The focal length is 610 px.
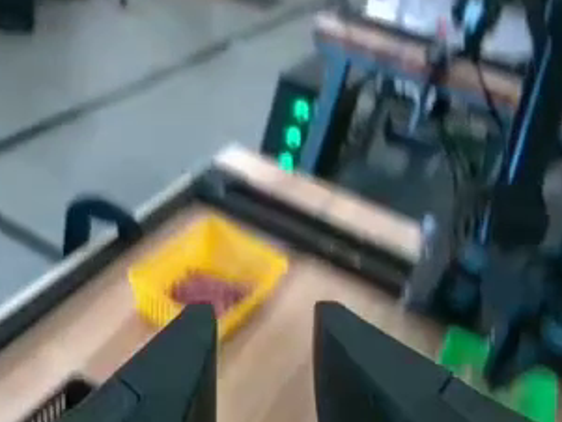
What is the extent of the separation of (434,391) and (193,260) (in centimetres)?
64.4

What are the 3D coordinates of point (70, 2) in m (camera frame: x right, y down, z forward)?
(-1.392, -1.374, 3.889)

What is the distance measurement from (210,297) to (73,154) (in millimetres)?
1962

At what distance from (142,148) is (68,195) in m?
0.502

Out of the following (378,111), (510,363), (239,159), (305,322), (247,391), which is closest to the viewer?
(510,363)

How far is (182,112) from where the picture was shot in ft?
9.735

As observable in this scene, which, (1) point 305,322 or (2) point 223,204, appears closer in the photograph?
(1) point 305,322

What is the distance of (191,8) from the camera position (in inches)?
173.06

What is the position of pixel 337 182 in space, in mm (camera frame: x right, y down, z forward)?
(220, -116, 2508)

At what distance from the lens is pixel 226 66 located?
361.2 centimetres

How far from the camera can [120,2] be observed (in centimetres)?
411.8

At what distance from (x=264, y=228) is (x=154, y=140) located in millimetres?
1967

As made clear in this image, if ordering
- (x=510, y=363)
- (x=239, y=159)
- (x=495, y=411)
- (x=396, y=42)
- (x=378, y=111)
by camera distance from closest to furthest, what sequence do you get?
(x=495, y=411)
(x=510, y=363)
(x=239, y=159)
(x=396, y=42)
(x=378, y=111)

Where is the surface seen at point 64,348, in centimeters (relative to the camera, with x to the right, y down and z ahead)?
(-21.3, 13.5, 57.3)

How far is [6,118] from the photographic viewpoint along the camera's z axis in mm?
2550

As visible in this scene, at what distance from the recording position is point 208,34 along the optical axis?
3.983m

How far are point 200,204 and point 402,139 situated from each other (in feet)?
6.725

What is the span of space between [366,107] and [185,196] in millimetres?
2088

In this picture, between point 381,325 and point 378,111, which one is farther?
point 378,111

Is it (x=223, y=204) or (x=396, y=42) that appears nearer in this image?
(x=223, y=204)

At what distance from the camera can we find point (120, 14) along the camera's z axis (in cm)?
394.0

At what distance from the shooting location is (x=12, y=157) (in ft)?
7.601

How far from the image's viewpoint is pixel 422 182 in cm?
272.2
